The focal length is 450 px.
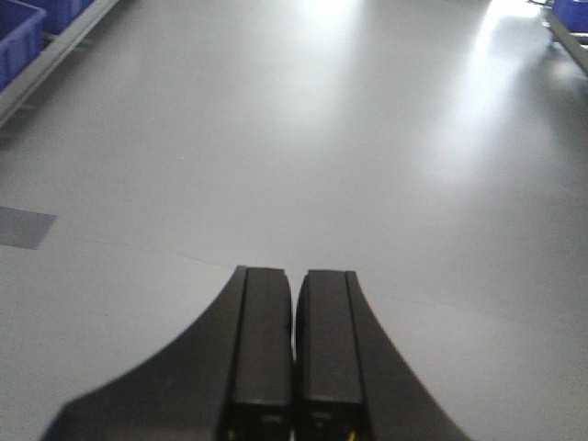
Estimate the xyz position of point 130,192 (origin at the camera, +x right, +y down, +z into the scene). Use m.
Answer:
(-0.473, -0.025, 1.409)

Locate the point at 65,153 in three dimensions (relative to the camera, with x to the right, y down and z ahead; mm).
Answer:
(-664, -143, 1392)

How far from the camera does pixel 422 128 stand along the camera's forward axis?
1.954 metres

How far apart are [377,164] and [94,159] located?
100.7 centimetres

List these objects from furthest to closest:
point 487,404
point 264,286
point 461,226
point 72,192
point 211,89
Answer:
point 211,89 > point 461,226 > point 72,192 > point 487,404 > point 264,286

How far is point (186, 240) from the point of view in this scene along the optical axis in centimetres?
129.0

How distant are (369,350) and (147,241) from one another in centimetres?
123.7

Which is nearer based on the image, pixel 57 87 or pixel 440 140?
pixel 57 87

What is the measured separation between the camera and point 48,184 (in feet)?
4.361

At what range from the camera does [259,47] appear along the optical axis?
218.9 cm

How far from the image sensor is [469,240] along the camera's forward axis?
1528 millimetres

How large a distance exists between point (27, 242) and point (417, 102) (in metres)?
1.662

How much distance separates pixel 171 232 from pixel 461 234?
95.4 centimetres

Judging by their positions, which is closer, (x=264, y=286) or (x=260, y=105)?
(x=264, y=286)

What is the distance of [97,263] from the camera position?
1.160 metres

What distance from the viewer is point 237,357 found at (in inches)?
3.34

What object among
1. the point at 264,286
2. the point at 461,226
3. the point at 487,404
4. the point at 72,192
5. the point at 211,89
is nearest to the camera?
the point at 264,286

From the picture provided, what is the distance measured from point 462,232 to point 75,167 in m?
1.273

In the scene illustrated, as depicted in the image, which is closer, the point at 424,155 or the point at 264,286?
the point at 264,286

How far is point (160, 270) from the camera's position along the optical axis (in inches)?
46.15

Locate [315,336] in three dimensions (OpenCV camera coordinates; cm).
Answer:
(0.6, 2.8, 9.2)

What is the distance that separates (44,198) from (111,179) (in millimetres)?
205

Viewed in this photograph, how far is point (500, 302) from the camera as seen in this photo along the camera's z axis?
1.361 meters
